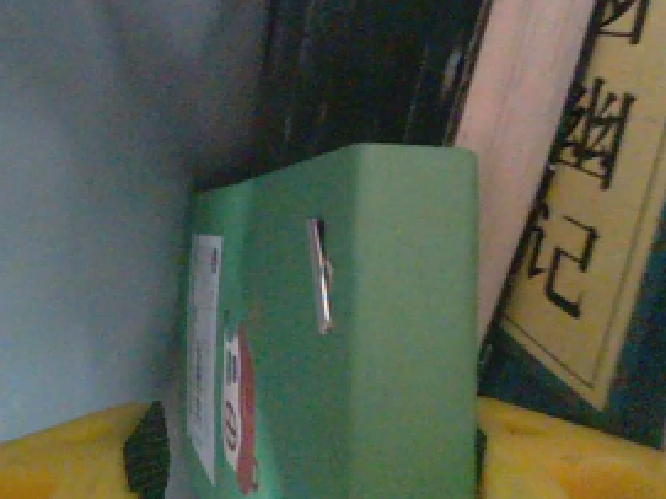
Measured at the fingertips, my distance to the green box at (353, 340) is 29mm.
